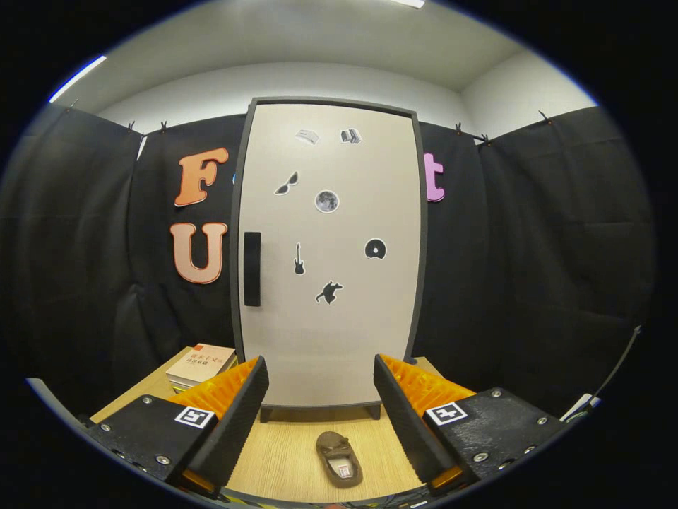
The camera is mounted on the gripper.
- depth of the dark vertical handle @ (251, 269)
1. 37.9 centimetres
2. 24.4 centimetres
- 1. 37.9 centimetres
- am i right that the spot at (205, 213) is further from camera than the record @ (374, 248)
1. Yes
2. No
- 1. Yes
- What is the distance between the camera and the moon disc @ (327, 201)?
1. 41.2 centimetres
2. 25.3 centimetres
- 1. 41.2 centimetres
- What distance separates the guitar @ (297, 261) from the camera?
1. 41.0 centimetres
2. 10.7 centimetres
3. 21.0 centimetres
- 1. 41.0 centimetres
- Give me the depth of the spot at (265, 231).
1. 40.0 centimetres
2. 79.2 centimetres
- 1. 40.0 centimetres
